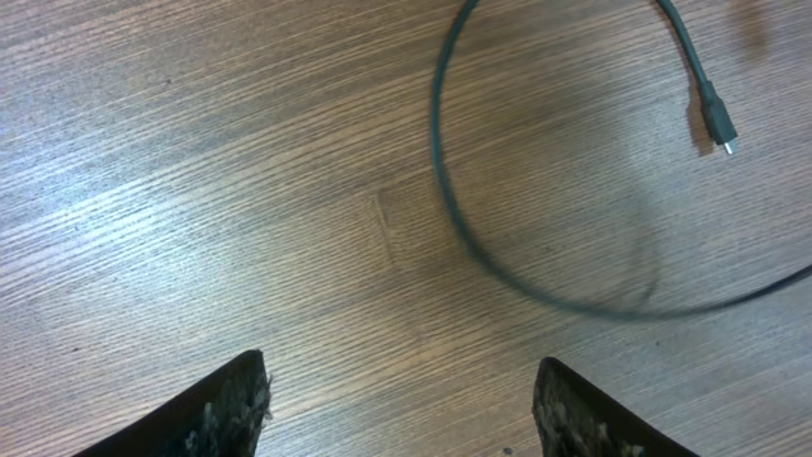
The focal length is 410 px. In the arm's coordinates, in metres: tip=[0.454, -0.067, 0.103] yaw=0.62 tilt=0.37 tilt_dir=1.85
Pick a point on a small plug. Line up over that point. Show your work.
Small plug: at (723, 133)
Spot straight below the gripper: (374, 272)
Gap right in the picture ≈ 0.190 m
Gap up in the picture ≈ 0.075 m
Picture right, in the arm's axes = (cos(yaw), sin(yaw)) = (cos(0.62), sin(0.62)) = (0.814, 0.581)
Picture up, in the arm's axes = (-sin(yaw), cos(yaw)) = (-0.581, 0.814)
Move = gap right × picture right + gap up × picture up = 0.190 × (0.814, 0.581) + 0.075 × (-0.581, 0.814) = (0.111, 0.171) m
Target = tip + move = (0.454, -0.067) + (0.111, 0.171) = (0.565, 0.104) m
Distance to move = √(0.111² + 0.171²) = 0.204 m
Lined up before the move (within 0.02 m)? 0.204 ≥ 0.02, so no
